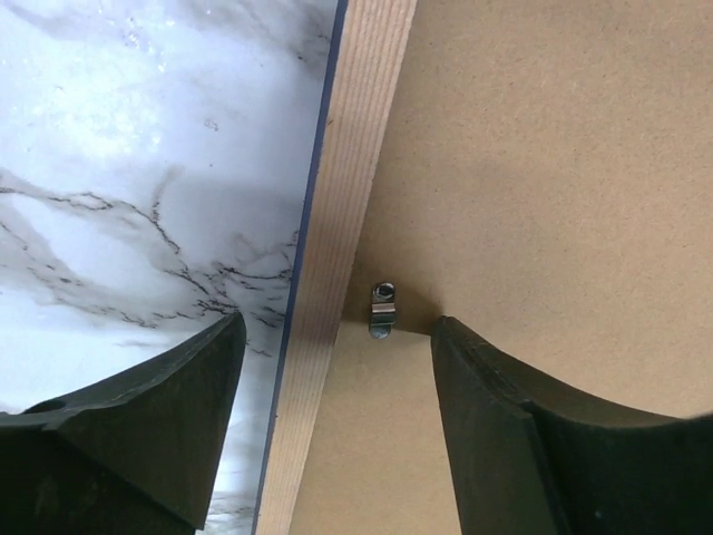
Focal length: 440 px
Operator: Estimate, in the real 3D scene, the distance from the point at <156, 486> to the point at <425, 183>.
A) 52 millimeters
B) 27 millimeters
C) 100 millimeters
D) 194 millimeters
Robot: C
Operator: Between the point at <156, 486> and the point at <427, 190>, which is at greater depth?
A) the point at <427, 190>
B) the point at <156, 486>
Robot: A
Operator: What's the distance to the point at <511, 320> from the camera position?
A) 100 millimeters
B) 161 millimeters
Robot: B
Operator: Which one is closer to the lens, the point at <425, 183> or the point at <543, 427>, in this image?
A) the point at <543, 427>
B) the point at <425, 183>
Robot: A
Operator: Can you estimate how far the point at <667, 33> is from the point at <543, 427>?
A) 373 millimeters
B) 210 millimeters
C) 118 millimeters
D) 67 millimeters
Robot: C
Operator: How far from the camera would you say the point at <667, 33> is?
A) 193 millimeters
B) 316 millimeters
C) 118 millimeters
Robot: C
